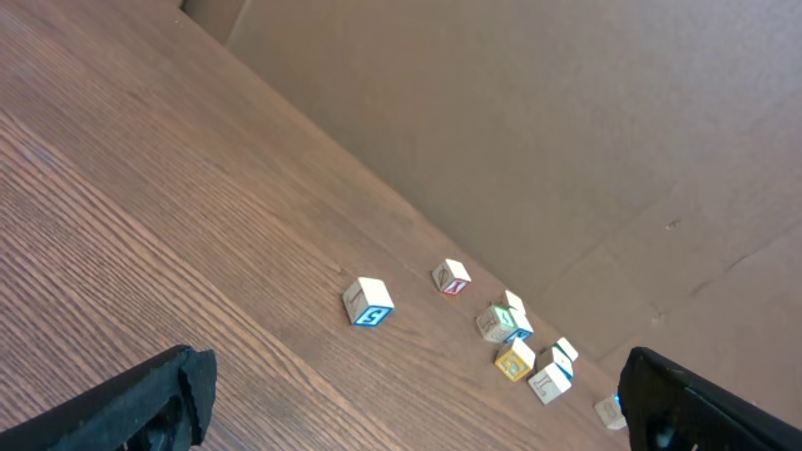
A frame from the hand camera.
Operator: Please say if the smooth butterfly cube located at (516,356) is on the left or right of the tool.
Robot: right
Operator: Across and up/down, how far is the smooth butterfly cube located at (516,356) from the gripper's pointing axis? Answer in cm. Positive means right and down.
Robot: 12.5, 25.1
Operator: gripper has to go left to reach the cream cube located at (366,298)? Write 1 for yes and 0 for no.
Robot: 1
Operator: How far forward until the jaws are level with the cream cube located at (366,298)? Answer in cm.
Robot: 21.4
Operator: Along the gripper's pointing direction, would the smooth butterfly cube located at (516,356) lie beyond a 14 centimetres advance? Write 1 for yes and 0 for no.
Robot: 1
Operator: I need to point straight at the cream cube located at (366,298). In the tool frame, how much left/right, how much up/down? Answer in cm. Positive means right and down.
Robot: -3.1, 13.6
